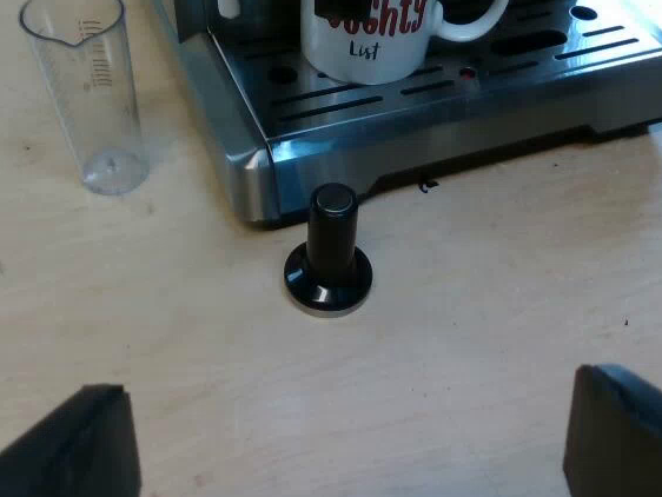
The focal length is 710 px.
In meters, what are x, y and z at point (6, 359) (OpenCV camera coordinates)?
(-0.164, 0.056, 0.363)

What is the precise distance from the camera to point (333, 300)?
38.8cm

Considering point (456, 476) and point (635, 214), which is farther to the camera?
point (635, 214)

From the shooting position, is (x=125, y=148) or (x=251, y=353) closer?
(x=251, y=353)

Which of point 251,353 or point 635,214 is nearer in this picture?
point 251,353

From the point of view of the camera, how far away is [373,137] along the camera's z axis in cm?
41.1

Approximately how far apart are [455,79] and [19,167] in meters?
0.276

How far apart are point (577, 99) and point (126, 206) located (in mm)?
288

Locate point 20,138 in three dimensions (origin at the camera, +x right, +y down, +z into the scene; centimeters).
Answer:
(-20.1, -7.1, 46.7)

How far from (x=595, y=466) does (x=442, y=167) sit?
1.236 feet

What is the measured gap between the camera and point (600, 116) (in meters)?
0.473

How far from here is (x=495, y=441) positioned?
34.9 cm

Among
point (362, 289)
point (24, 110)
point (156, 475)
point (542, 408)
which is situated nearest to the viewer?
point (156, 475)

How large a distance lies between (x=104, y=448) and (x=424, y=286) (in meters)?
0.318

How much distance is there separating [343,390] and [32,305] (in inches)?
6.82

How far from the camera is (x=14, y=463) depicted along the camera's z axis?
0.289ft

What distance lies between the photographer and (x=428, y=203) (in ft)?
1.485

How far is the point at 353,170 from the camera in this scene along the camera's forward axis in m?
0.417

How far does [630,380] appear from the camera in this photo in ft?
0.354

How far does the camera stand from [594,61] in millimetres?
461

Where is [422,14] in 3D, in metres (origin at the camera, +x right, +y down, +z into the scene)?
(0.052, -0.132, 0.410)

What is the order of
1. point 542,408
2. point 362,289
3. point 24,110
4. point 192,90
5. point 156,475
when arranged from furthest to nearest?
point 24,110, point 192,90, point 362,289, point 542,408, point 156,475

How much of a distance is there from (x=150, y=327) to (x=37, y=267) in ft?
0.255
